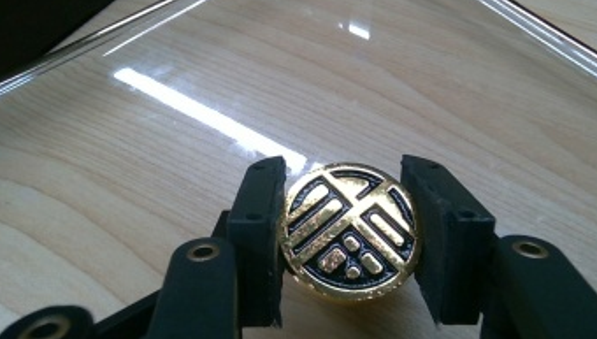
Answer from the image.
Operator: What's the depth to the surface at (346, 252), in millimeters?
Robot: 75 mm
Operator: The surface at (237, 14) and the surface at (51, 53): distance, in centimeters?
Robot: 8.4 cm
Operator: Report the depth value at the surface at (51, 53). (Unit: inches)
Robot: 6.6 in
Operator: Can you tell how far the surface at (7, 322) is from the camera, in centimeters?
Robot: 11.4 cm
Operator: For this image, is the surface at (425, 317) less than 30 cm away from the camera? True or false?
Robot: True
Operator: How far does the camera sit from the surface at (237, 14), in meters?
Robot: 0.178 m
